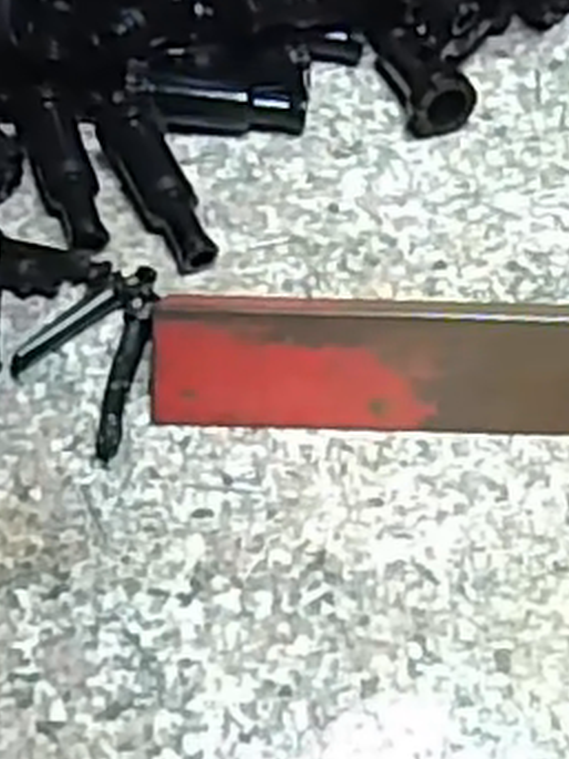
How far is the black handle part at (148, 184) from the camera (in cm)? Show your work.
Endpoints: (110, 98), (201, 271)
Physical size ≈ 6.7 cm
Apparent size = √((201 − 110)² + (271 − 98)²) = 195 px
Focal length ≈ 1240 px
Distance from the camera = focal length × physical size ÷ apparent size = 1240 × 6.7 ÷ 195 = 42.6 cm
